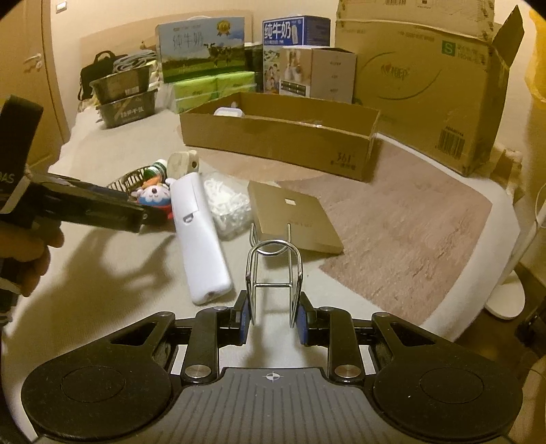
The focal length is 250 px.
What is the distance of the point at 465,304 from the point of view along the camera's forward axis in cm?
19.9

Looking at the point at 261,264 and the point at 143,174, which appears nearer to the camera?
the point at 261,264

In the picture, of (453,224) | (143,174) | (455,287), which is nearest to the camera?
(455,287)

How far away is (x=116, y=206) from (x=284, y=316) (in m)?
0.154

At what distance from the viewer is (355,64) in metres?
0.479

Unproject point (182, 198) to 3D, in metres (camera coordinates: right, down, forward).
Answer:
(-0.091, -0.038, 0.244)

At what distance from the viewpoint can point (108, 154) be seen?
18.01 inches

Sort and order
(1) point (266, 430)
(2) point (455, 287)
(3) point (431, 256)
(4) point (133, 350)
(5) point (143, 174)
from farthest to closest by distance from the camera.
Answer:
1. (5) point (143, 174)
2. (3) point (431, 256)
3. (2) point (455, 287)
4. (4) point (133, 350)
5. (1) point (266, 430)

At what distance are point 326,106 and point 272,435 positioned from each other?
0.561 metres

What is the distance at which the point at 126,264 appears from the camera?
23.1 centimetres

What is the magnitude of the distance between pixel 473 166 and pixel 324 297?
1.460 ft

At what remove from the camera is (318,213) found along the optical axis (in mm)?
274

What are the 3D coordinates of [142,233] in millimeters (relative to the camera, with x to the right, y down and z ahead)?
(-151, -3, 266)

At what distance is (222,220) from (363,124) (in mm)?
395

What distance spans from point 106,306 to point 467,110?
1.956 feet

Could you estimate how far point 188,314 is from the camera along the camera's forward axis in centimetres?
19.4

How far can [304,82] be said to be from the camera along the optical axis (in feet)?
1.578

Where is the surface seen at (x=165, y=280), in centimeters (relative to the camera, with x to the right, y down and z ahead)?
(-10.0, 4.1, 21.8)

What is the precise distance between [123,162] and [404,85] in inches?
22.96

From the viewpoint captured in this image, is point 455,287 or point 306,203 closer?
point 455,287

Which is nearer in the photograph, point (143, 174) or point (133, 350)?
point (133, 350)

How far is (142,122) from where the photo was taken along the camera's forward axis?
2.047 ft

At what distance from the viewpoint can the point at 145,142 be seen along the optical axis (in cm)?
48.7
